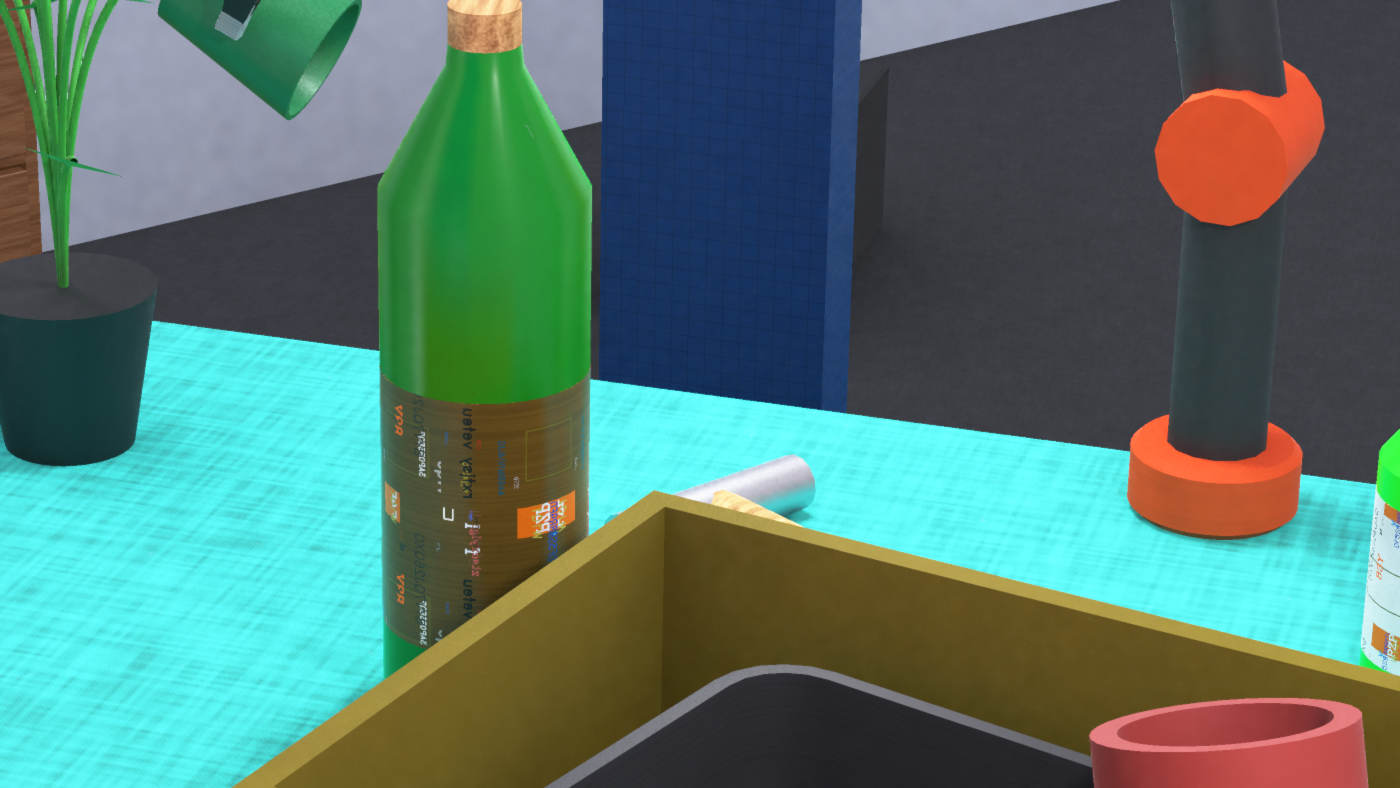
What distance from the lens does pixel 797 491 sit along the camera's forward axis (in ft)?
6.06

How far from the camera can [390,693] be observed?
1421 millimetres

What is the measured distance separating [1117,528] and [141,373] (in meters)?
0.48

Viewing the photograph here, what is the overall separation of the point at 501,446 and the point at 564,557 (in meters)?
0.08

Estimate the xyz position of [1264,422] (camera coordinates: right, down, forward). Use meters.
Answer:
(0.268, 0.014, 1.848)

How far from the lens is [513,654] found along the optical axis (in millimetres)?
1490

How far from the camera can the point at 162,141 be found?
15.320ft

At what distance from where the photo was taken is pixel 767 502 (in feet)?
6.03

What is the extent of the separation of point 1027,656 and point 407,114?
344.1 centimetres

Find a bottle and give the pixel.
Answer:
[480,339]

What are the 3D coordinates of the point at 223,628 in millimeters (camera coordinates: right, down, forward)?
(-213, 105, 1737)

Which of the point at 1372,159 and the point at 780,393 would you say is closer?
the point at 780,393

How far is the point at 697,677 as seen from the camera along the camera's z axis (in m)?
1.60

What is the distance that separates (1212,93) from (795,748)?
416 mm

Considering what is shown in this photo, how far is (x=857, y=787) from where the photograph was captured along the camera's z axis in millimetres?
1519

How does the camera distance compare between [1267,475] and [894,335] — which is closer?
[1267,475]

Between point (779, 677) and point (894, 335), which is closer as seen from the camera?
point (779, 677)

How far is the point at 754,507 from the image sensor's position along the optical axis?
1807 millimetres
